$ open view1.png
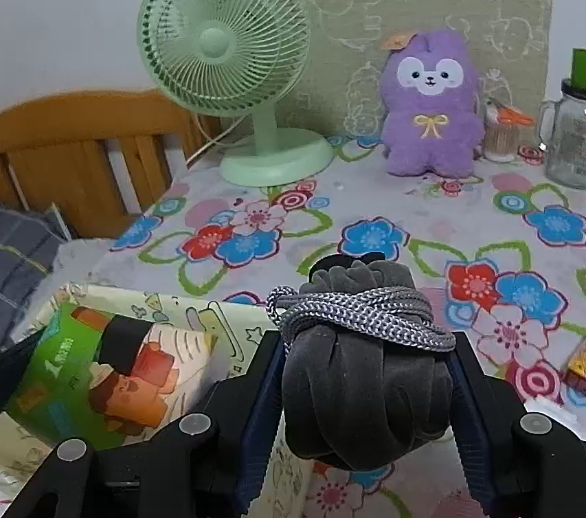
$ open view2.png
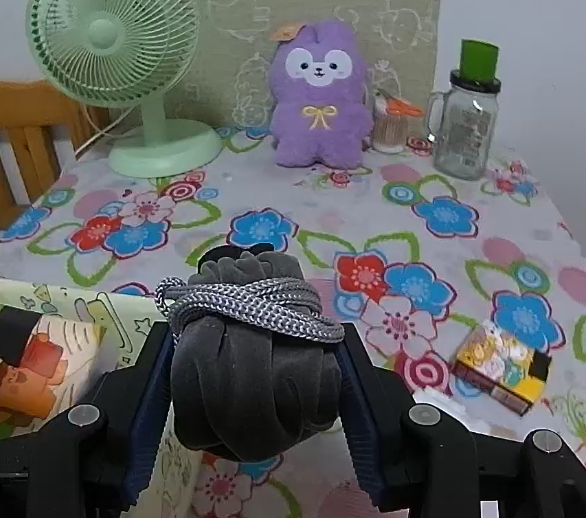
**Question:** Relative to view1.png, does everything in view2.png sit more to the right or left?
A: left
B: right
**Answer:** A

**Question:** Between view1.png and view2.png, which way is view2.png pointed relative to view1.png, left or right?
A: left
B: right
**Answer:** B

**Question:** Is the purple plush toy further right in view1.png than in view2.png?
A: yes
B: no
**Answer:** A

